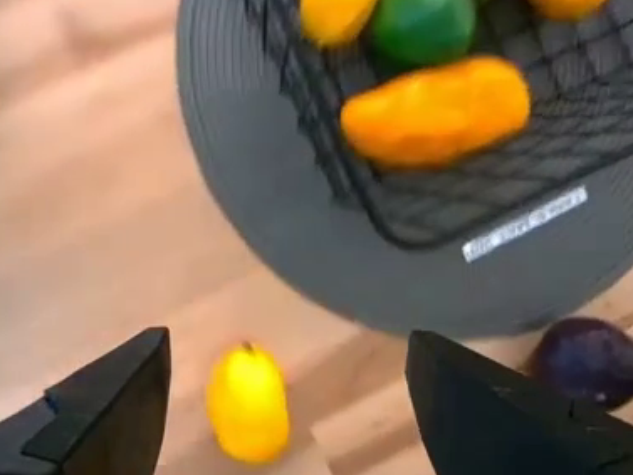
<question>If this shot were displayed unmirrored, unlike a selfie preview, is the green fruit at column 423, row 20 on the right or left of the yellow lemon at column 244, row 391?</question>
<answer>Right.</answer>
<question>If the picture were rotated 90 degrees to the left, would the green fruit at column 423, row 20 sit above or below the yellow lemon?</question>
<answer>Above.</answer>
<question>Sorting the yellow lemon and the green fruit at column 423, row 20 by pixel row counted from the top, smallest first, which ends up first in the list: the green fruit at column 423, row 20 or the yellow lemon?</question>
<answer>The green fruit.</answer>
